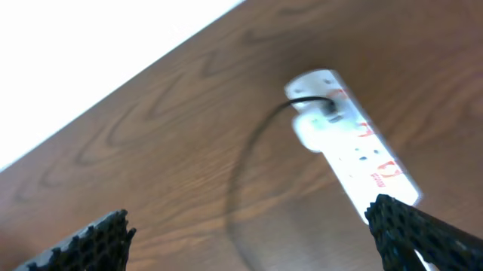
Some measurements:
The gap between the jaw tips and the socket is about 0.245 m.
